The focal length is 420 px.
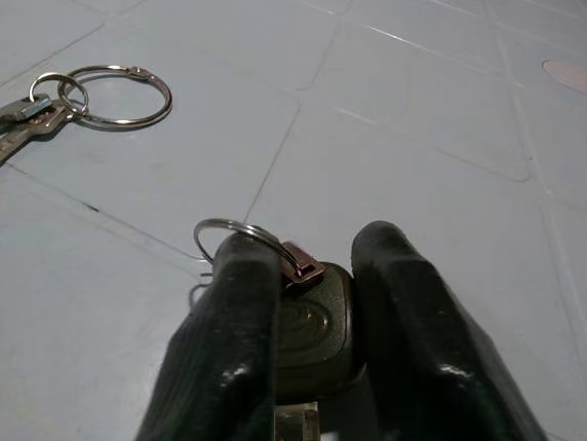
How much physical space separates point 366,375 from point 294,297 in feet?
0.081

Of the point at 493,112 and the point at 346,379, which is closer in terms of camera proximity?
the point at 346,379

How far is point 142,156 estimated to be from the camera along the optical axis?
14.0 cm

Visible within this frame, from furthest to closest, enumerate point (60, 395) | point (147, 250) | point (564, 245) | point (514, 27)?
point (514, 27) > point (564, 245) > point (147, 250) > point (60, 395)

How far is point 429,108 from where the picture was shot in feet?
0.679

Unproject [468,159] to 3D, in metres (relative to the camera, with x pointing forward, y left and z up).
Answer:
(0.182, -0.077, 0.026)

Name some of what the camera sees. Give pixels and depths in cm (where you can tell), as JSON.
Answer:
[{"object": "small metal ring", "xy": [244, 228]}, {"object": "black-headed key", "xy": [311, 332], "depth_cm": 9.2}, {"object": "key ring", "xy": [102, 96]}]

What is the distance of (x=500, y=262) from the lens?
141 millimetres

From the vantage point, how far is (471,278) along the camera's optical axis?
0.134m

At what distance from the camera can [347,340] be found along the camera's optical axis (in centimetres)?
9.0

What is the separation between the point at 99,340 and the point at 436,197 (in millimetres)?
123

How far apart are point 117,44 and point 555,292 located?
7.98 inches

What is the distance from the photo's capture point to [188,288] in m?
0.110

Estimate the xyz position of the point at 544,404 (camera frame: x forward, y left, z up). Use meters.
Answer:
(0.108, -0.066, -0.049)

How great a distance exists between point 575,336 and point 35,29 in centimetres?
24.0

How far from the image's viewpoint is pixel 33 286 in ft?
0.338

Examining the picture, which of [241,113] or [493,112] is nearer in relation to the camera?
[241,113]

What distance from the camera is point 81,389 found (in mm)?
88
